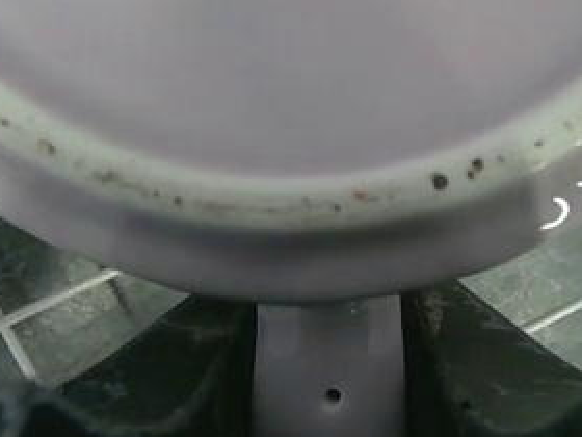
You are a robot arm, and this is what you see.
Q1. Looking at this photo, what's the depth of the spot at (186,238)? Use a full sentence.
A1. Along the camera's viewing axis, the spot at (186,238) is 70 mm out.

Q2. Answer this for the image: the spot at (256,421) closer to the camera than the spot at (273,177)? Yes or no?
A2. no

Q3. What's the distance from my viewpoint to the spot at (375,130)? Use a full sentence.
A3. Measured from the camera, the spot at (375,130) is 67 mm away.

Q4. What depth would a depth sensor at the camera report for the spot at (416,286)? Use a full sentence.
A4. The range from the camera to the spot at (416,286) is 71 mm.

